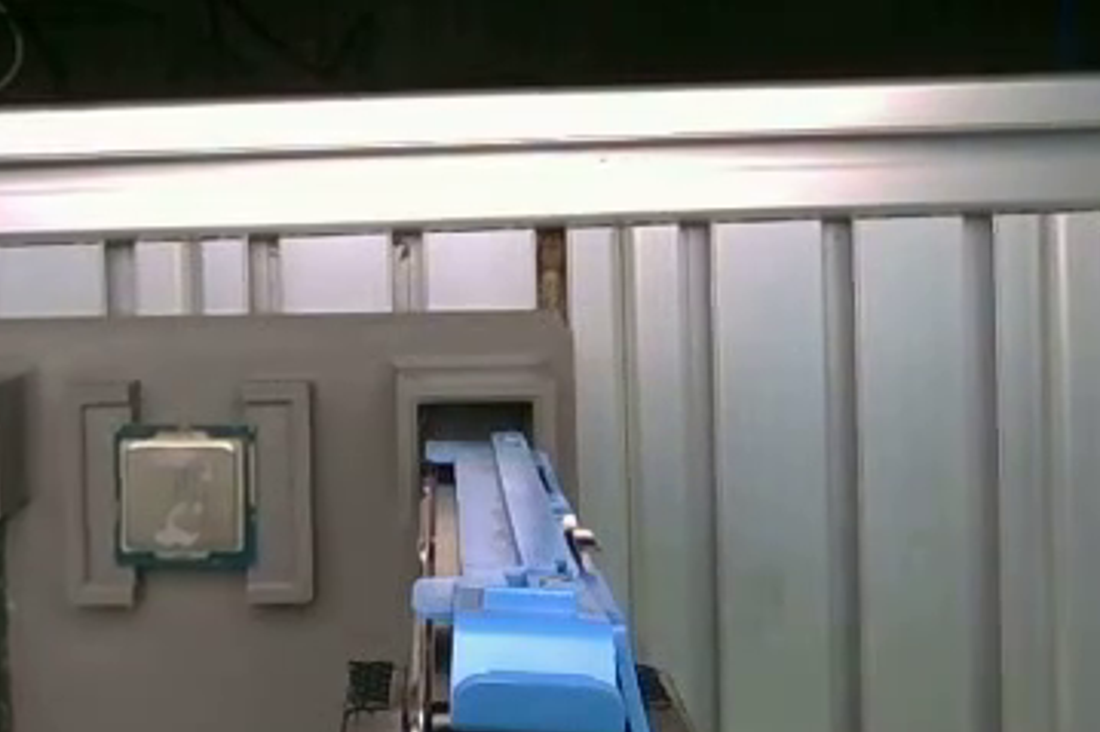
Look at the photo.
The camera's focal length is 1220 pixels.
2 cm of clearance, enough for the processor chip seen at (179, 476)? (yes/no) No
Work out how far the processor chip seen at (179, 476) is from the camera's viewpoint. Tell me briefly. I'd estimate 31.7 cm.
